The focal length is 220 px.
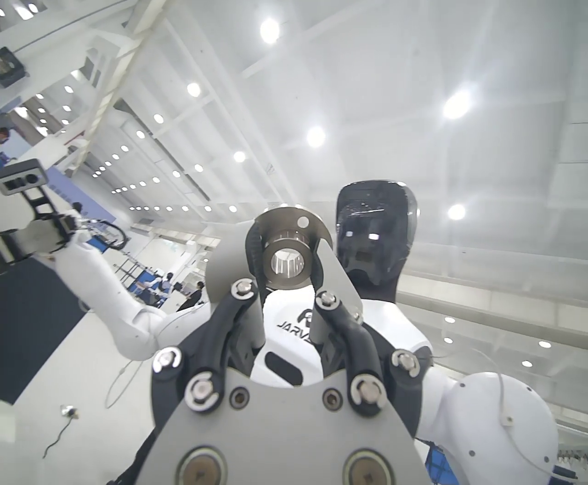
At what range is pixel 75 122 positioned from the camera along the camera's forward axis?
19.652 ft

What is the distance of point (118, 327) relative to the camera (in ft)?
1.67

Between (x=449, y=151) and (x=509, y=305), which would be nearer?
(x=449, y=151)

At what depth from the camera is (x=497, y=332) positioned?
5395 millimetres

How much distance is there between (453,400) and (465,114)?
193.71 inches

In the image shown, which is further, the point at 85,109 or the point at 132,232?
the point at 132,232

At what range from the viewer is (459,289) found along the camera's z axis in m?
5.78

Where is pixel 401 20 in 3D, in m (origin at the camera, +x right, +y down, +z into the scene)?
(1.731, -3.386, 3.005)

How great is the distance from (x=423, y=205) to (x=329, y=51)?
366.0cm

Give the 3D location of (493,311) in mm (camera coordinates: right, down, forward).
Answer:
(5125, 1625, 5133)

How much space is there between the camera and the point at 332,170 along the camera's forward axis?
208.42 inches

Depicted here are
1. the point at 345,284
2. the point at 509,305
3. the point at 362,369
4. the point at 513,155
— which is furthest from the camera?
the point at 509,305

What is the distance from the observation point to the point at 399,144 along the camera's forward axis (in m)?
4.25

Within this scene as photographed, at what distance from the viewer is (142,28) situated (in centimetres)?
393.7

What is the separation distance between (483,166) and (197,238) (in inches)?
343.98

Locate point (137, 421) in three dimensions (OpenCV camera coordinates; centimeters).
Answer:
(-116.6, 136.8, 159.3)

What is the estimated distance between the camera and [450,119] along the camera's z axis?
142.72 inches

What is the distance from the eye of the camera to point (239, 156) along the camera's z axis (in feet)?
19.78

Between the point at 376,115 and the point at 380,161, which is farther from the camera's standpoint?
the point at 380,161

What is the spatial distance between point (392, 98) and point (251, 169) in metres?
3.82

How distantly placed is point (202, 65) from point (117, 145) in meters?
5.08

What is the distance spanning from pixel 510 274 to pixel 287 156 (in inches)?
245.24

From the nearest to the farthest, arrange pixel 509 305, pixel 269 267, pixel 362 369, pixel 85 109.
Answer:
pixel 362 369
pixel 269 267
pixel 509 305
pixel 85 109
